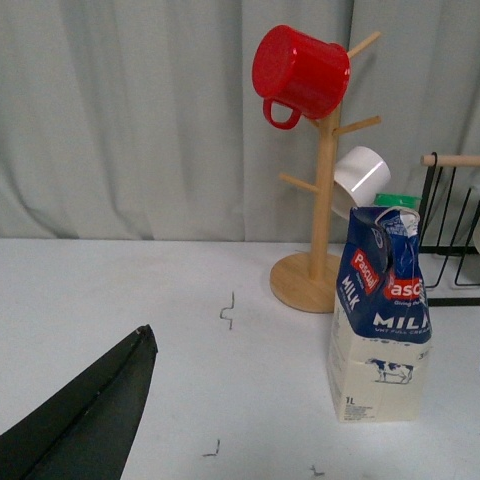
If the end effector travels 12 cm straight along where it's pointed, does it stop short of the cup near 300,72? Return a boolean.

true

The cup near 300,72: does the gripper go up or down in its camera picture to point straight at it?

up

